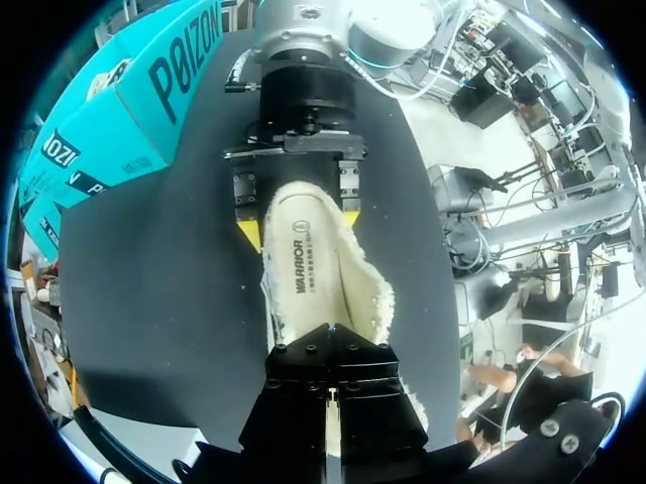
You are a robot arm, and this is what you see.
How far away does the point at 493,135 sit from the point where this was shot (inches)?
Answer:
63.7
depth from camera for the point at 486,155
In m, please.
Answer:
1.489
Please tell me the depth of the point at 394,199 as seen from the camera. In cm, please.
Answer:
26.8
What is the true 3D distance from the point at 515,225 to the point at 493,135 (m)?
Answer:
1.791
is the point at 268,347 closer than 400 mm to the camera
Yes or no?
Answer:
yes
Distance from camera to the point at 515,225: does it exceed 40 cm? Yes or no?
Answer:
yes
